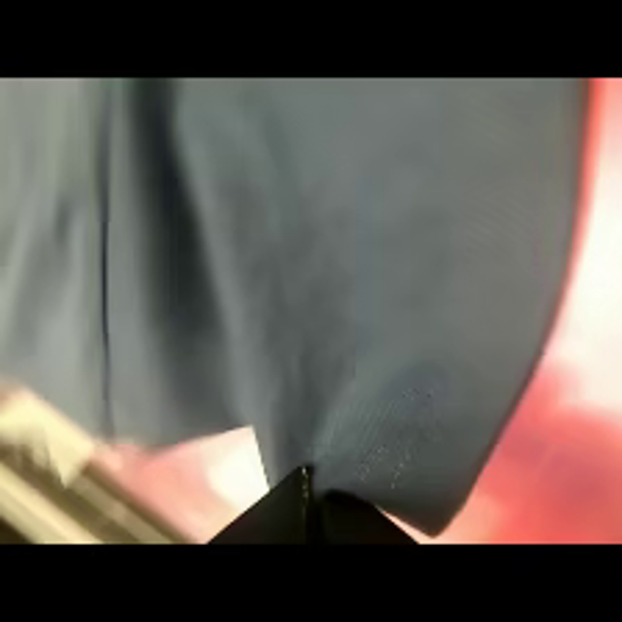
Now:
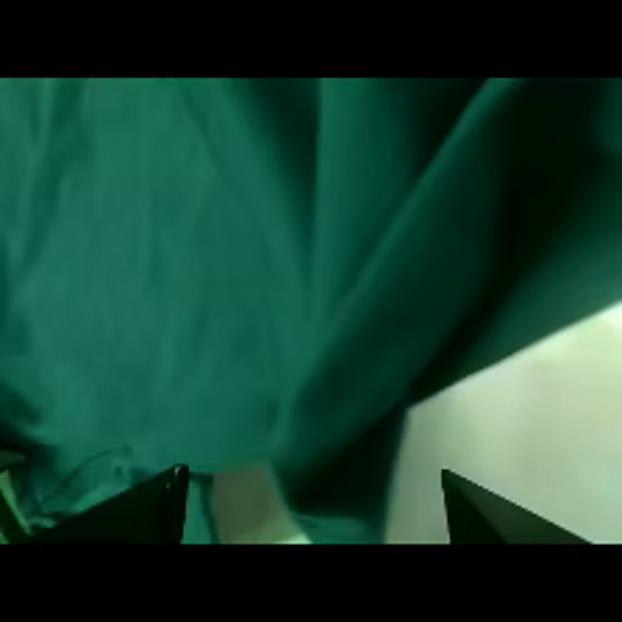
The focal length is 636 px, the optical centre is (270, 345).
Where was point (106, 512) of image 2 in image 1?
on the gripper
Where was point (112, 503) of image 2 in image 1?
on the gripper
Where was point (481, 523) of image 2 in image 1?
on the gripper
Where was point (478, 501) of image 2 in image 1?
on the gripper
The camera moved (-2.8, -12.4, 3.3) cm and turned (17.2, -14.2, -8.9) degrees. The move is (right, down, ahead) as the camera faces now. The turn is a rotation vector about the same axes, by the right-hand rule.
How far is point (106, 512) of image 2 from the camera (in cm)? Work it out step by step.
In image 1: it moves with the camera, so can't triangulate
Depth by eye ≈ 15.3 cm
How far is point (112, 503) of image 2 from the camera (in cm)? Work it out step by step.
In image 1: it moves with the camera, so can't triangulate
Depth by eye ≈ 15.8 cm
